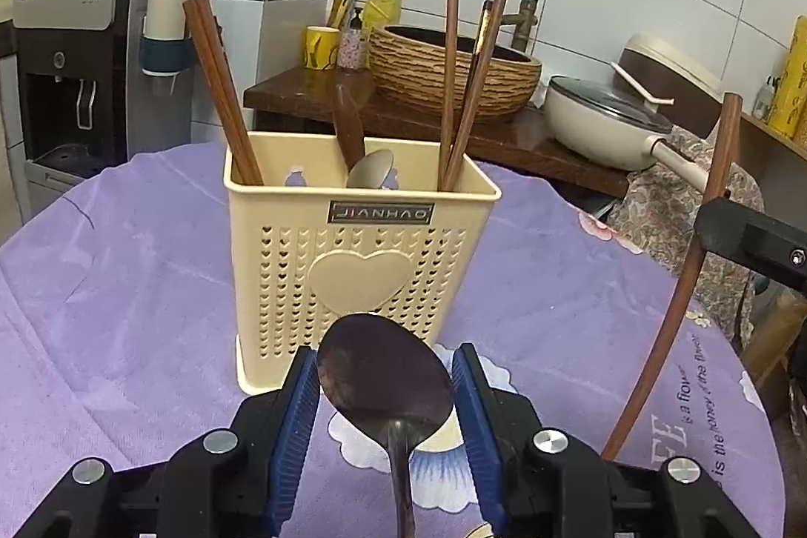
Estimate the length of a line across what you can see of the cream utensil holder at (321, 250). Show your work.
Physical size ≈ 13.0 cm
Edge pixels: (233, 264), (475, 246)
Apparent size = sqrt((475 - 233)^2 + (264 - 246)^2) = 243 px
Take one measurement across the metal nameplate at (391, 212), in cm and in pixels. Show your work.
Physical size ≈ 5.2 cm
Edge pixels: (329, 211), (432, 214)
Apparent size = sqrt((432 - 329)^2 + (214 - 211)^2) = 103 px
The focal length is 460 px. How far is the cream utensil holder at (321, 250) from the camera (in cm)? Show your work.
Distance from the camera = focal length * physical size / apparent size = 460 * 13.0 / 243 = 24.6 cm
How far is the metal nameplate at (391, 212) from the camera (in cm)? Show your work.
Distance from the camera = focal length * physical size / apparent size = 460 * 5.2 / 103 = 23.2 cm
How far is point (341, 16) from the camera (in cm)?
110.6
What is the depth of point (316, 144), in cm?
26.1
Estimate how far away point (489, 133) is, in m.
0.855
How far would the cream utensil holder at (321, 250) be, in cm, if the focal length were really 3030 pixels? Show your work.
Distance from the camera = focal length * physical size / apparent size = 3030 * 13.0 / 243 = 162.1 cm
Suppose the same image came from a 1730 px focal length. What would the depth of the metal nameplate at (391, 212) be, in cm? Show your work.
Distance from the camera = focal length * physical size / apparent size = 1730 * 5.2 / 103 = 87.3 cm
